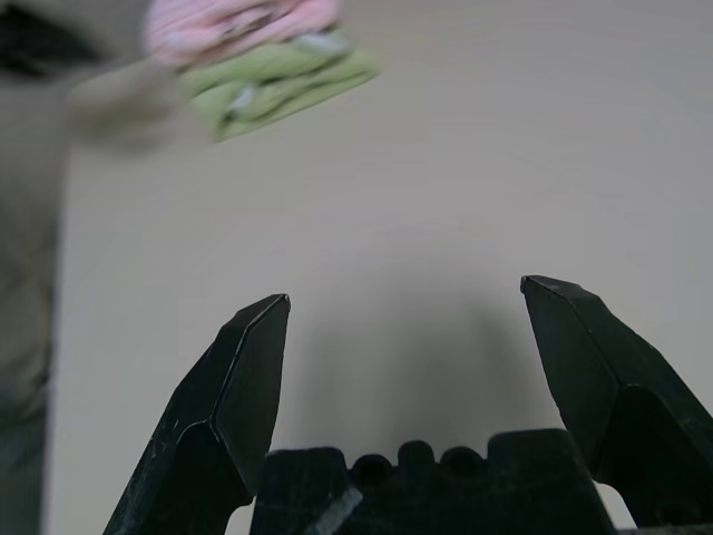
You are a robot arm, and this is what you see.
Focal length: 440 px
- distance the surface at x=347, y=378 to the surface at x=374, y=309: 3.4 cm
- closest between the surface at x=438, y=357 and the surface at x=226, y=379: the surface at x=226, y=379
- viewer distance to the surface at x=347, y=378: 17.4 cm
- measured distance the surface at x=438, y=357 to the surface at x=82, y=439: 14.3 cm
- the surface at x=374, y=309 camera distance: 19.3 cm
